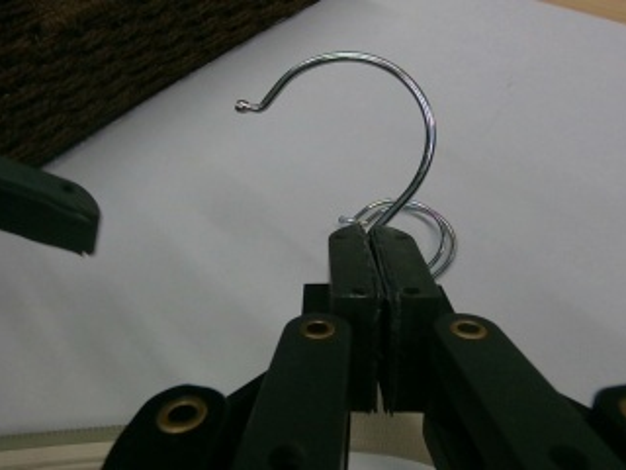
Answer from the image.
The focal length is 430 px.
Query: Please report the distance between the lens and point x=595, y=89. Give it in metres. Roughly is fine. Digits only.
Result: 0.24
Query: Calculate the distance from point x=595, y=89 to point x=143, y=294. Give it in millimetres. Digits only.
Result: 278
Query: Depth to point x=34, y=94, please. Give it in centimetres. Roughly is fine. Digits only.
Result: 25
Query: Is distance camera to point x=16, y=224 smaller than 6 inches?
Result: yes
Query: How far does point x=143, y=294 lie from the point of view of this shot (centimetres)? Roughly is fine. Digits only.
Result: 21
